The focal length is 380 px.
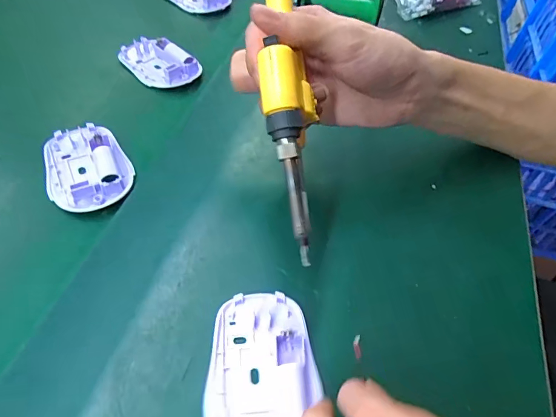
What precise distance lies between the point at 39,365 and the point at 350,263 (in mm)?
198

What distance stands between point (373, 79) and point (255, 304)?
0.521 ft

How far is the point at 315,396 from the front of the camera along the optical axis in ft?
0.68

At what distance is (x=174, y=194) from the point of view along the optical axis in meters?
0.30

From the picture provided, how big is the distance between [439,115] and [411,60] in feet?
0.19

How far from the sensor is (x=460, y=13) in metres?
0.50

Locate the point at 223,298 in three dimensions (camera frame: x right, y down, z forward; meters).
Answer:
(-0.035, 0.058, 0.243)

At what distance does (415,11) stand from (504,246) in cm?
33.3

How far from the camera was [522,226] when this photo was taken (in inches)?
11.68

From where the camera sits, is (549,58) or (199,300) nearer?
(199,300)

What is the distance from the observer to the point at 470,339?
0.797 feet

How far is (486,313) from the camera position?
252 millimetres

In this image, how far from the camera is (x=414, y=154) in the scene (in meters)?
0.34

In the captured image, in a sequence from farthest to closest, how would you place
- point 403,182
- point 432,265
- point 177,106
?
point 177,106 → point 403,182 → point 432,265

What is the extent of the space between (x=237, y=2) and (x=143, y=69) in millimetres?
177

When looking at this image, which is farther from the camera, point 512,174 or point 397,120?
point 512,174

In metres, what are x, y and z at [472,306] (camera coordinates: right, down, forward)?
(0.131, 0.066, 0.254)

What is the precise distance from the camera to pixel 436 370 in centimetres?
23.2

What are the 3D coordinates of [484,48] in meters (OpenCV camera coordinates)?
(0.245, -0.189, 0.448)

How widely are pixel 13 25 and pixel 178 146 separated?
1.137 feet

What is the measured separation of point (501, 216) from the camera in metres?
0.30

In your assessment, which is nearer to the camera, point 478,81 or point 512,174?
point 478,81

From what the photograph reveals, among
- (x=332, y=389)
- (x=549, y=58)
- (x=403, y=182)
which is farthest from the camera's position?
(x=549, y=58)
